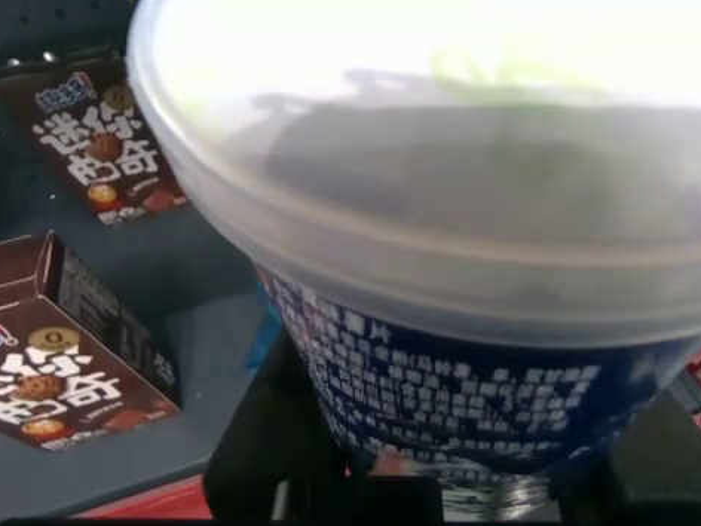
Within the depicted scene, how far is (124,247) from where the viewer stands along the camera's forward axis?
449 mm

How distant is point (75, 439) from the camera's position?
1.102 feet

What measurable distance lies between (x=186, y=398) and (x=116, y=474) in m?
0.060

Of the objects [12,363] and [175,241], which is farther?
[175,241]

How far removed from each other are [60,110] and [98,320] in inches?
7.40

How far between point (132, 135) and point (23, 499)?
0.262 m

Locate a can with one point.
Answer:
(520, 220)

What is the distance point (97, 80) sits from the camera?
14.34 inches

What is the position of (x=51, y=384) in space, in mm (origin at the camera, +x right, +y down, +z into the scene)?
(-160, 65, 281)

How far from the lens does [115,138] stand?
1.318 ft

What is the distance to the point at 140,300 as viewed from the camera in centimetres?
41.0

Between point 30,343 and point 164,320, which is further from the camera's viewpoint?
point 164,320

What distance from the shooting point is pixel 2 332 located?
24.0 cm

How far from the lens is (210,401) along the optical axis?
1.150ft

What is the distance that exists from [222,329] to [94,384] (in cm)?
10.6

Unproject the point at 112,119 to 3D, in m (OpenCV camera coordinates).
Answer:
(-0.177, -0.108, 0.389)

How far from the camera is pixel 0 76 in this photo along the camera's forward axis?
14.07 inches
